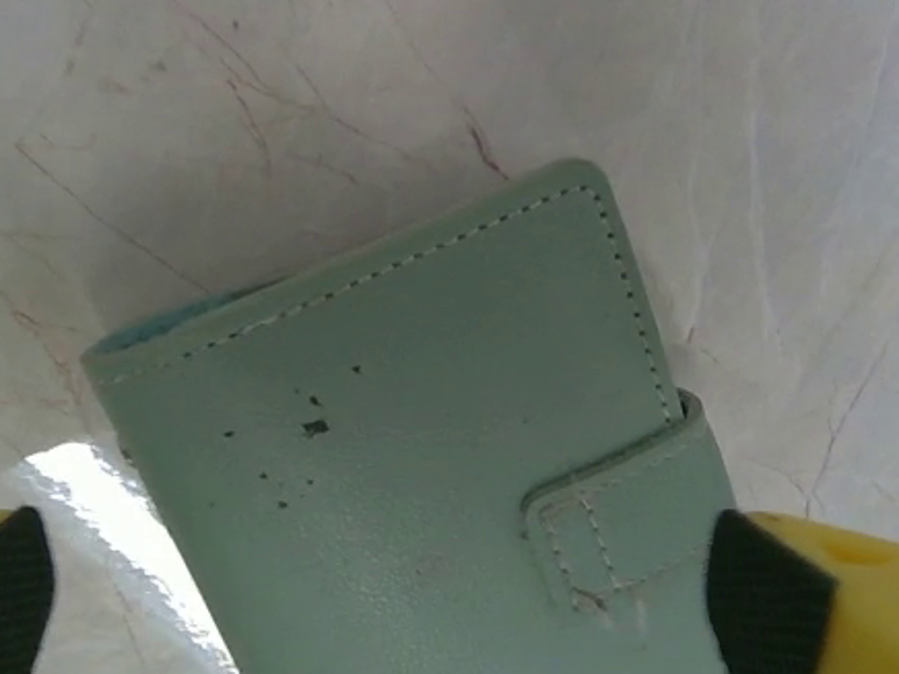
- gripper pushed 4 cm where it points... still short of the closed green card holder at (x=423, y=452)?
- no
